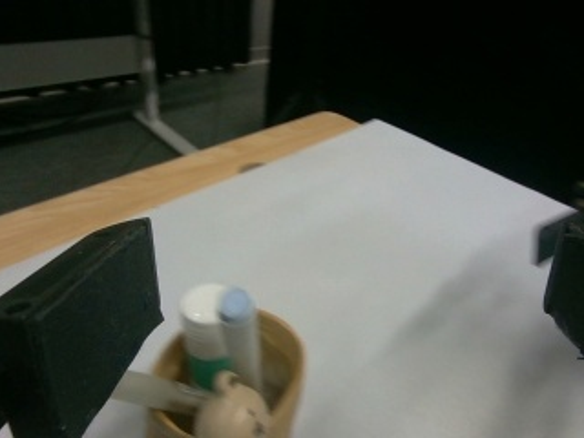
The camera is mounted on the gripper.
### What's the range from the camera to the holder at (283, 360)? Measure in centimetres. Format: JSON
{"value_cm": 21.7}

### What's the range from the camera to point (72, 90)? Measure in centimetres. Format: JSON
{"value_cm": 200.2}

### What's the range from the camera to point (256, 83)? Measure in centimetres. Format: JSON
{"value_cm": 245.2}

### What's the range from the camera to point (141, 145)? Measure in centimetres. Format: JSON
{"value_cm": 171.0}

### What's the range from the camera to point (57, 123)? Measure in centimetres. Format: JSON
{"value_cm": 177.2}

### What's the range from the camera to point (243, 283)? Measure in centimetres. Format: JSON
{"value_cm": 33.4}

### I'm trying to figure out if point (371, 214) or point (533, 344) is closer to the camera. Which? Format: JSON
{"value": "point (533, 344)"}

